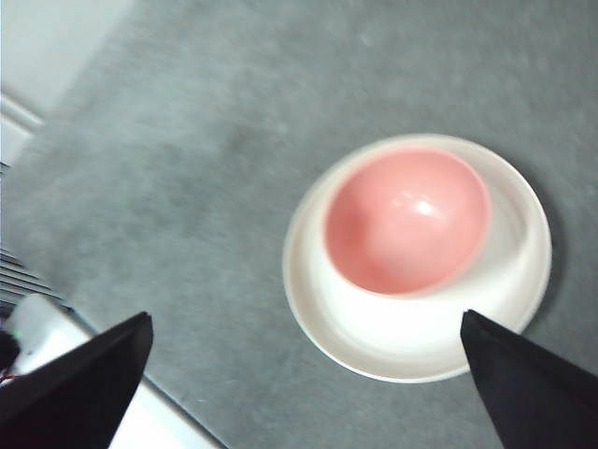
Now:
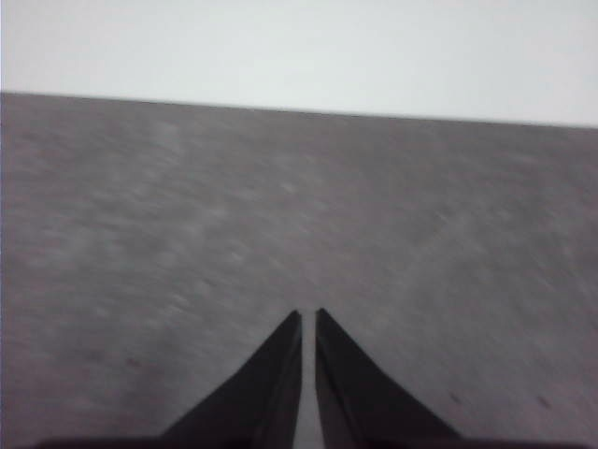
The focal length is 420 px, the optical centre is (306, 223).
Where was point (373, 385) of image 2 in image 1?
on the gripper
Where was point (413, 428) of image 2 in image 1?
on the gripper
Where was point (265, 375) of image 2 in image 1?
on the gripper
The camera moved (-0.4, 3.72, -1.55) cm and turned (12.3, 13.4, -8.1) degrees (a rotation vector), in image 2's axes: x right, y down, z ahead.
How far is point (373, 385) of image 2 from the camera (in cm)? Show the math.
Same point in image 1: it moves with the camera, so can't triangulate
Depth ~ 8.1 cm
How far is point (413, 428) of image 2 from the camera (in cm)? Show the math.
Same point in image 1: it moves with the camera, so can't triangulate
Depth ~ 7.2 cm
